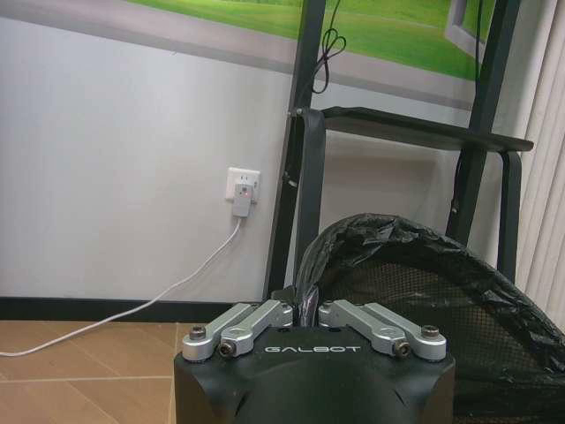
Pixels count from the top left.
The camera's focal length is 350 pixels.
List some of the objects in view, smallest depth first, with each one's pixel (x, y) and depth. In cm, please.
1. black metal stand: [303, 159], 67.3 cm
2. white power adapter: [243, 193], 88.8 cm
3. black cable: [331, 36], 89.6 cm
4. white wall outlet: [235, 176], 90.2 cm
5. black cable: [455, 202], 95.7 cm
6. white vertical blind: [540, 273], 103.0 cm

